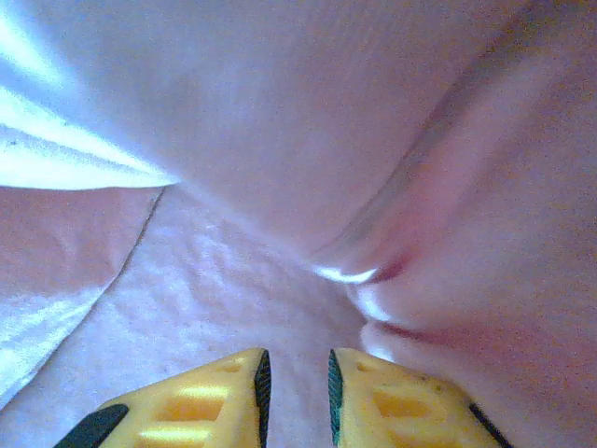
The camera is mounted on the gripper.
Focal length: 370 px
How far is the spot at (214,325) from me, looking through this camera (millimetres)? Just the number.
227
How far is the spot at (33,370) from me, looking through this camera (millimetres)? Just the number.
195
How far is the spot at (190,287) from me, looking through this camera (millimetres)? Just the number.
241
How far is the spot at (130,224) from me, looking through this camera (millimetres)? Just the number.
261
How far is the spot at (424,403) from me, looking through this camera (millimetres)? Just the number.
69
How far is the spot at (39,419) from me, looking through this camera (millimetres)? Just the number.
185
